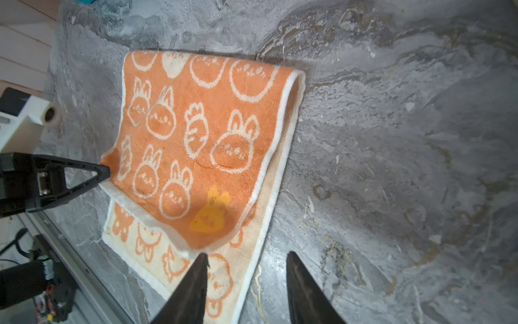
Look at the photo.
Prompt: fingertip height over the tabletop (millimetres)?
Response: 79

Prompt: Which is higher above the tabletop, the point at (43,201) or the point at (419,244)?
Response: point at (43,201)

